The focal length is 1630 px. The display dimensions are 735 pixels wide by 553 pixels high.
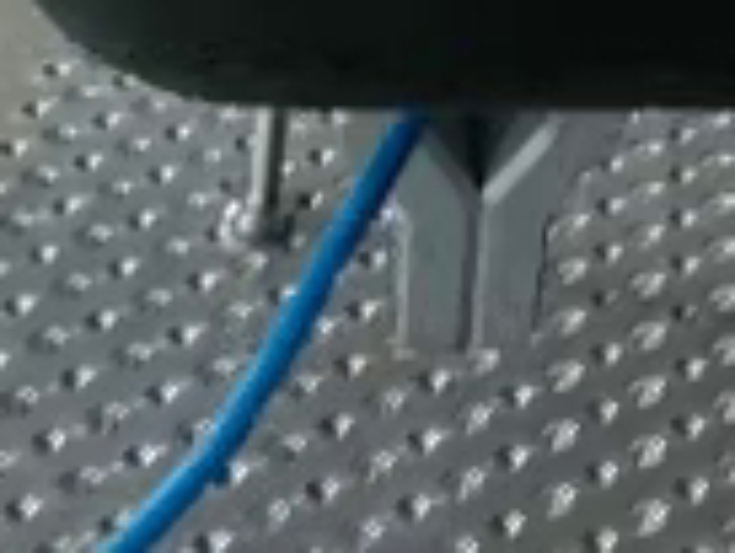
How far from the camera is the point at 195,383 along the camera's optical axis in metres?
0.372

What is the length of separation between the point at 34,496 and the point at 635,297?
160 mm

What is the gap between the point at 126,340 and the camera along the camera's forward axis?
14.95 inches

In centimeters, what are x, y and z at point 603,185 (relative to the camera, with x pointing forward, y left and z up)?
(44.9, -6.5, 2.5)

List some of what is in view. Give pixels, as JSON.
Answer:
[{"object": "blue cable", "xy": [260, 383]}]

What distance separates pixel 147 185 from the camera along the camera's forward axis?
426 millimetres

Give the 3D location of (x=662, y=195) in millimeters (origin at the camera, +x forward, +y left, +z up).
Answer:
(449, -81, 22)

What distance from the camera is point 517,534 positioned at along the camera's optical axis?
34.9 centimetres

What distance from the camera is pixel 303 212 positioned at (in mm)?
425

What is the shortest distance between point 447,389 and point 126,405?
0.075m

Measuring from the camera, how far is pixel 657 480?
1.200 feet

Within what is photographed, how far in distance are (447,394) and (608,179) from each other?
10.4 cm

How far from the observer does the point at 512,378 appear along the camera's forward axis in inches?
15.15

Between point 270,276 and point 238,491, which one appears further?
point 270,276

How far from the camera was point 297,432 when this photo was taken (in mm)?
364
